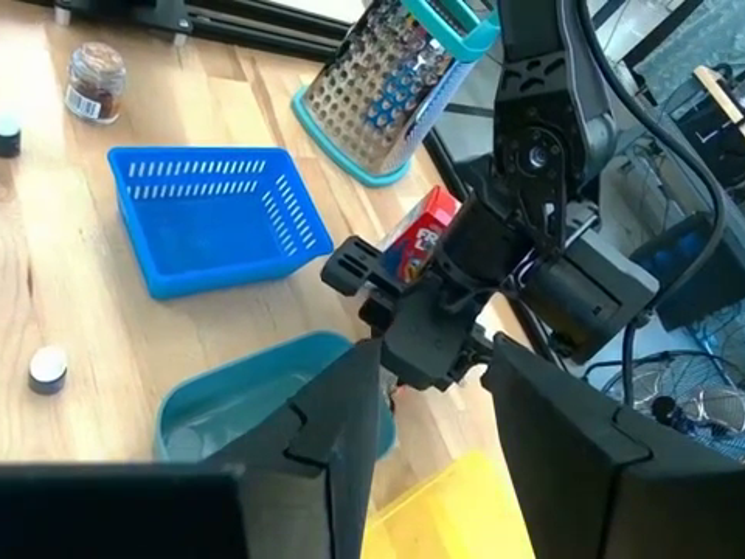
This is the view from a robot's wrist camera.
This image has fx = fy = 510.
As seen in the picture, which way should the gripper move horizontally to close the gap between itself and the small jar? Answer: left
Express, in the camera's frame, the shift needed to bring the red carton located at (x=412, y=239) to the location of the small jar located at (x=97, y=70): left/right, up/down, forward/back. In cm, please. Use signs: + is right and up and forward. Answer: -25.0, 12.9, -5.7
